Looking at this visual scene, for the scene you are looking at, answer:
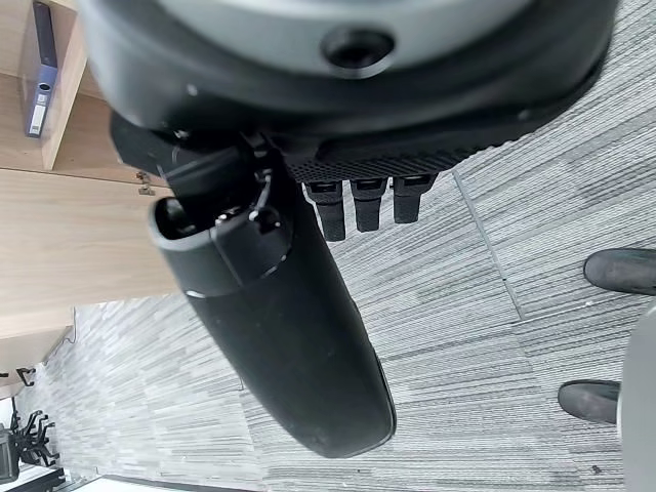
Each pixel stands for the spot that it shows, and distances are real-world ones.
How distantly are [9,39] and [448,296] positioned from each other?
52.84 inches

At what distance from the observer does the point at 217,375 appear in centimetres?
117.4

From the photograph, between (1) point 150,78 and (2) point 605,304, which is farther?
(2) point 605,304

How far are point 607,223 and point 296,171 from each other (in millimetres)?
598

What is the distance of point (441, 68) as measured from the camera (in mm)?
46

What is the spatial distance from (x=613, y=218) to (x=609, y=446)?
0.37 metres

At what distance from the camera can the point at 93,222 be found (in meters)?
1.00

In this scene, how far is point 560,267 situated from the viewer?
51.7 cm

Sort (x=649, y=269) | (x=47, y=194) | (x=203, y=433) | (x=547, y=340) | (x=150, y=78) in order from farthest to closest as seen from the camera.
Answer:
(x=203, y=433), (x=47, y=194), (x=547, y=340), (x=649, y=269), (x=150, y=78)

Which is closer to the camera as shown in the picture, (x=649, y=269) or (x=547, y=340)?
(x=649, y=269)

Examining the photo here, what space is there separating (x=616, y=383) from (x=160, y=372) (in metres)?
1.65

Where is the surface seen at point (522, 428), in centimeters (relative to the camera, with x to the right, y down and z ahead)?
(36.0, 31.4, 56.5)

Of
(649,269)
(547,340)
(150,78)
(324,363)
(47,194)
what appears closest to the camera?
(150,78)

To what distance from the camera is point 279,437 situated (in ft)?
3.17

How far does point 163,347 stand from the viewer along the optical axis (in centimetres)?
146.1

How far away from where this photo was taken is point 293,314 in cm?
6.2

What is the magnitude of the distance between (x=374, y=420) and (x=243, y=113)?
0.07 metres

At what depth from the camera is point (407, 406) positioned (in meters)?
0.69

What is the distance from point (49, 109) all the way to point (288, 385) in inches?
45.44

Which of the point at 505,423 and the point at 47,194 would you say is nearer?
the point at 505,423

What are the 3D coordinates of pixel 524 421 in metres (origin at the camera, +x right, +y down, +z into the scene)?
(0.362, 0.300, 0.563)

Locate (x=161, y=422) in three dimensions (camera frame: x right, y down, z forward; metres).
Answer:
(-0.802, 0.815, 1.531)

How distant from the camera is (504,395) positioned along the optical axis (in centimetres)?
57.8
